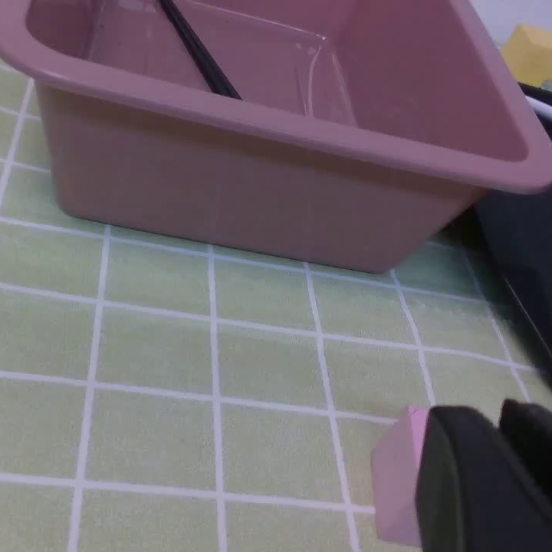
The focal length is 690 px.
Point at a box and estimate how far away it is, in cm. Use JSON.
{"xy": [246, 169], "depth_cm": 27.5}
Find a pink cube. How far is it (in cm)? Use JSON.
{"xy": [396, 475], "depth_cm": 24.7}
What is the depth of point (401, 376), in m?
0.303
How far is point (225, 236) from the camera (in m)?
0.319
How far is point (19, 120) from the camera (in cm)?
35.5
